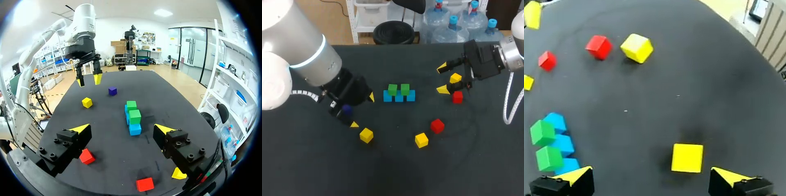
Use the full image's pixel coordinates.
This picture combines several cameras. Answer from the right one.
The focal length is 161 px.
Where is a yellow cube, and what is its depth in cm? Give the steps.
Location: (687, 158)
Edge pixels: (672, 157), (702, 159)
Size in the image = √((702 - 672)² + (159 - 157)²) = 30 px
Real size ≈ 3.2 cm
Distance from the camera = focal length × real size / size in the image = 161 × 3.2 / 30 = 17.2 cm
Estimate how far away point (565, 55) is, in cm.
31.0
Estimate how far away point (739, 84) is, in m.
0.196
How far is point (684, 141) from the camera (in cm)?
19.9
